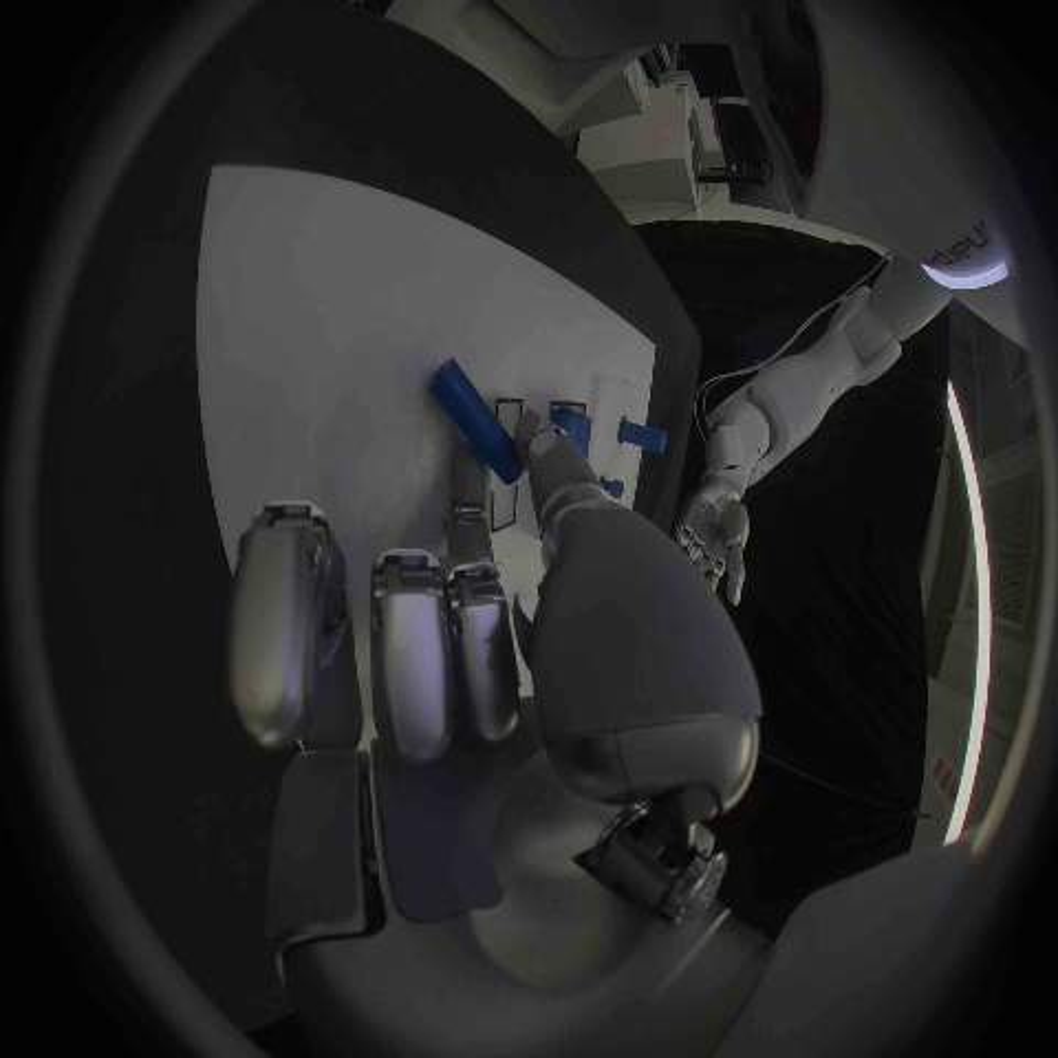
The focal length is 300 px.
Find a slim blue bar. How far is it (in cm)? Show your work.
Pixel: (452, 391)
Edges: (438, 370), (517, 478)
Size in the image = √((517 − 438)² + (478 − 370)²) = 134 px
Real size ≈ 5.6 cm
Distance from the camera = focal length × real size / size in the image = 300 × 5.6 / 134 = 12.5 cm
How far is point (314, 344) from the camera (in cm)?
8.3
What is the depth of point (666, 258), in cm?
103.7
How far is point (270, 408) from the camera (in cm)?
7.7
